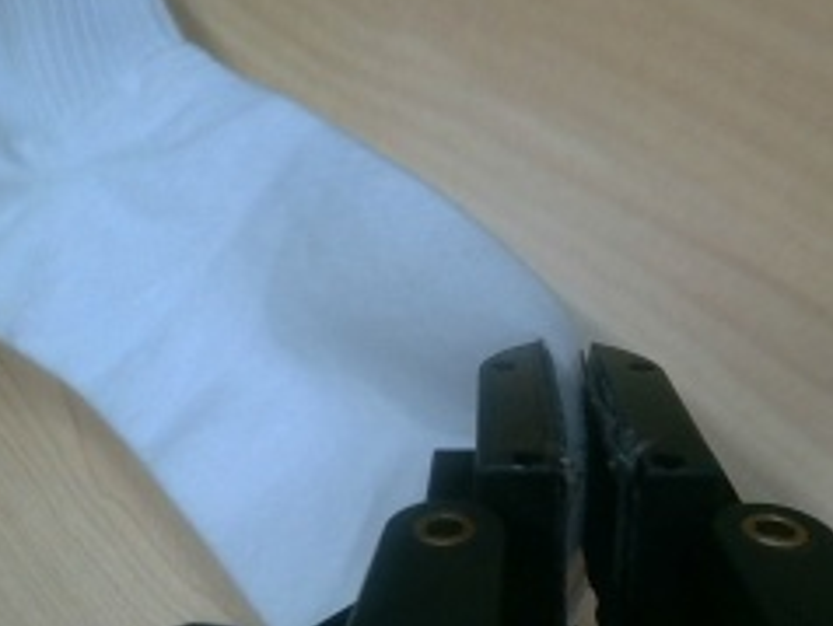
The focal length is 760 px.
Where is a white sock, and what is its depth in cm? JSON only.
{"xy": [162, 229], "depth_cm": 19.4}
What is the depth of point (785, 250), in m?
0.18
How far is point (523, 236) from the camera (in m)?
0.19
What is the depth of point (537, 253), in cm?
18.9
